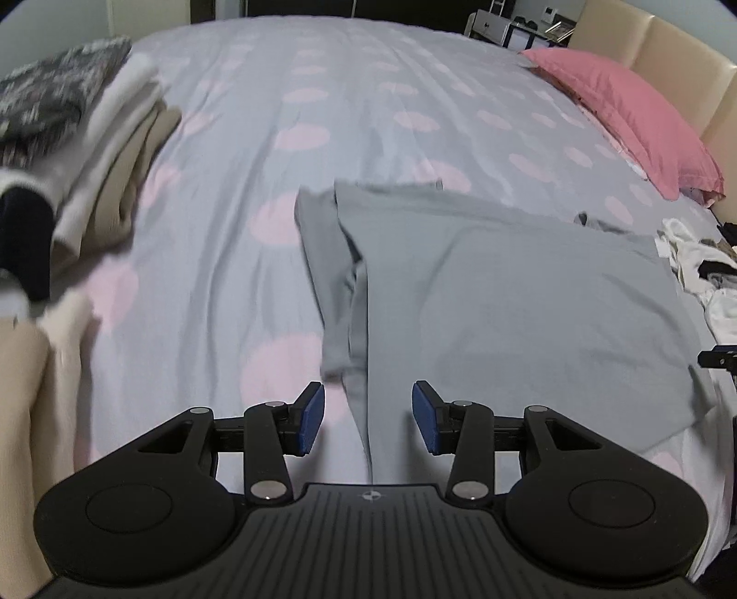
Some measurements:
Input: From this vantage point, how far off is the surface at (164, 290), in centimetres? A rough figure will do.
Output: The surface at (164, 290) sits 23 centimetres from the camera.
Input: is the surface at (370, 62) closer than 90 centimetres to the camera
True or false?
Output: true
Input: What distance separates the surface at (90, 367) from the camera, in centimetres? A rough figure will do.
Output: The estimated depth of the surface at (90, 367) from the camera is 19 centimetres.
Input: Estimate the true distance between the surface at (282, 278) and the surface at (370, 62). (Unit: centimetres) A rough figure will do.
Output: Straight-line distance, the surface at (282, 278) to the surface at (370, 62): 62 centimetres.
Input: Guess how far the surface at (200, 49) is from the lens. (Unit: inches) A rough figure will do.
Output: Measured from the camera, the surface at (200, 49) is 24 inches away.
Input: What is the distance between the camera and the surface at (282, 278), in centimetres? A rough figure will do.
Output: In camera coordinates, the surface at (282, 278) has a depth of 25 centimetres.
